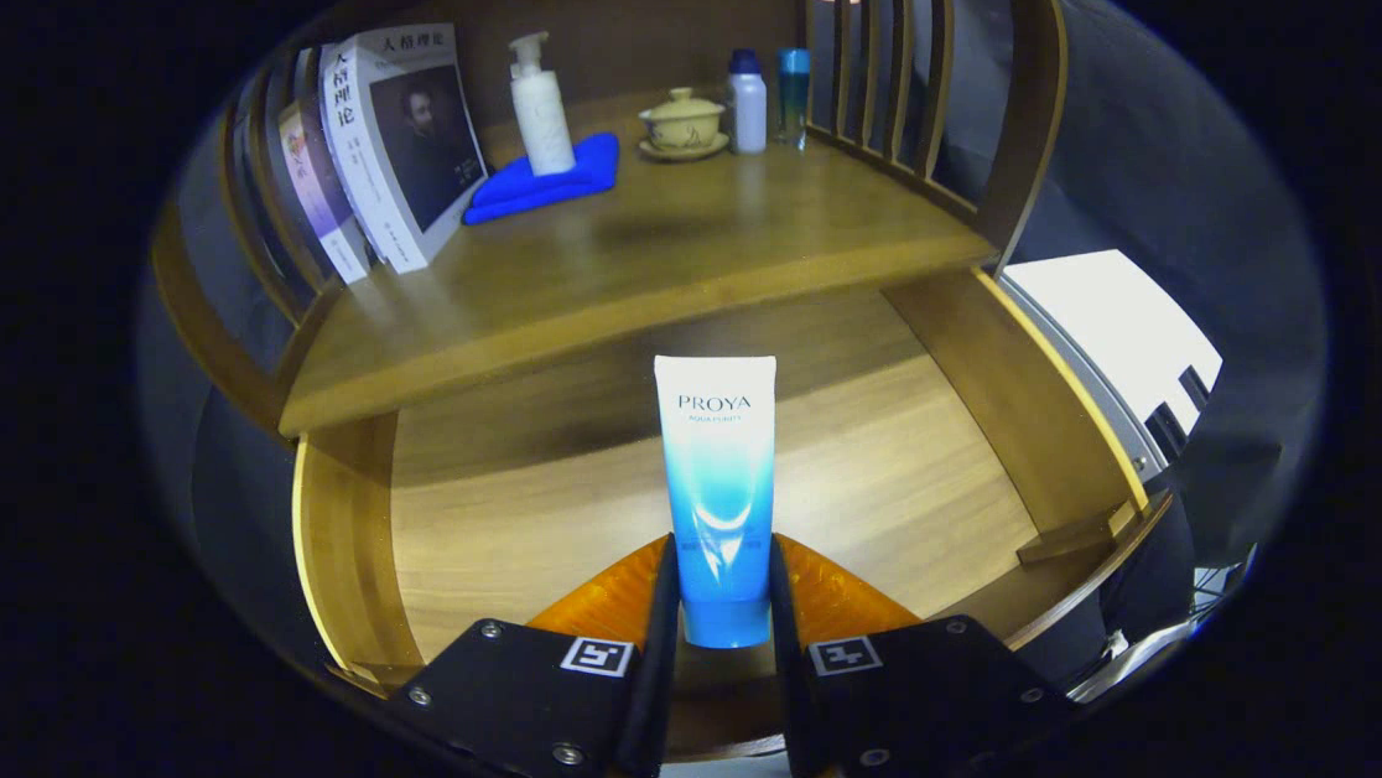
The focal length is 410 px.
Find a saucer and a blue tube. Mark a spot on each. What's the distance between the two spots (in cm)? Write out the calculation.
Saucer: at (680, 154), depth ≈ 32.3 cm
Blue tube: at (713, 389), depth ≈ 11.7 cm
Offset across the image ≈ 23.8 cm
Depth offset = 32.3 − 11.7 = 20.6 cm
Straight-line distance = √(offset across the image² + depth offset²) = √(23.8² + 20.6²) = 31.5 cm
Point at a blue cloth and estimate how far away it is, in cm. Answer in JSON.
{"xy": [515, 191], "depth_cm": 28.3}
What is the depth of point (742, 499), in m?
0.118
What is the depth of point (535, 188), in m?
0.286
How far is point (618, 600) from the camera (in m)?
0.092
